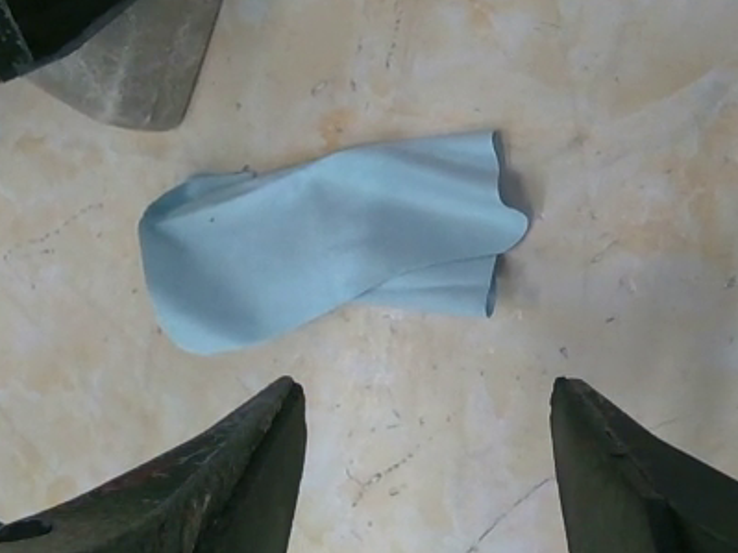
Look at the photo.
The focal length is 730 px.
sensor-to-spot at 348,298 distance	23.0 centimetres.
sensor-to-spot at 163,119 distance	26.8 centimetres.
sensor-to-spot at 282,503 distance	12.9 centimetres.
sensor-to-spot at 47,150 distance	31.8 centimetres.
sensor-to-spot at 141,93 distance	25.4 centimetres.
